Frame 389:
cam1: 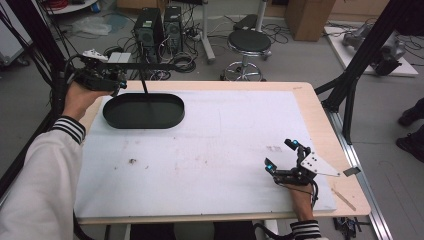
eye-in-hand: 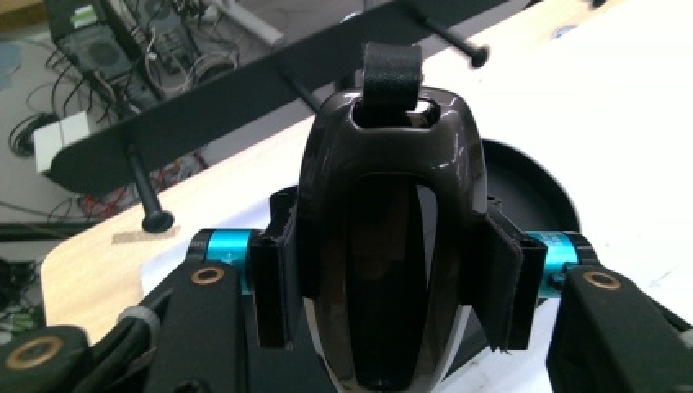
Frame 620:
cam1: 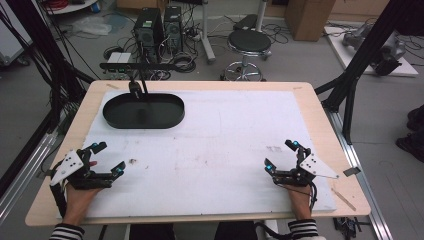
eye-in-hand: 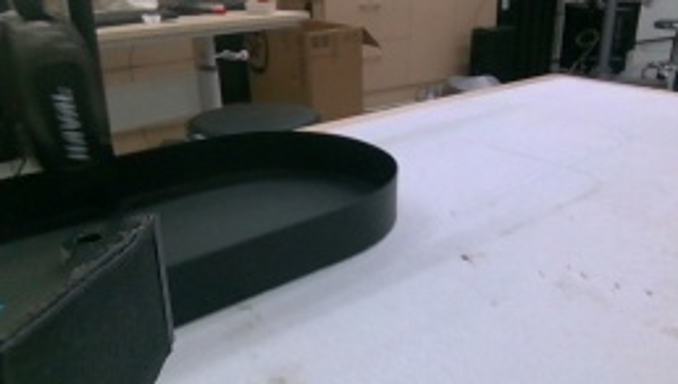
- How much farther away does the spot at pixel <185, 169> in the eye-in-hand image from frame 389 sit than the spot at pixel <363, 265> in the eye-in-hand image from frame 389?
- 1.16 m
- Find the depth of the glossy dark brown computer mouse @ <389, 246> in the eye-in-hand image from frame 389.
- 0.08 m
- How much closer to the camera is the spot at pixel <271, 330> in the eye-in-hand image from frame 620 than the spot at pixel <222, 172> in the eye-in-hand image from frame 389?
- 0.13 m
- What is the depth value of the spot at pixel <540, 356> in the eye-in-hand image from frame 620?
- 0.22 m
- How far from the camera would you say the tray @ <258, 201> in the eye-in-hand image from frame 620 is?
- 0.37 m
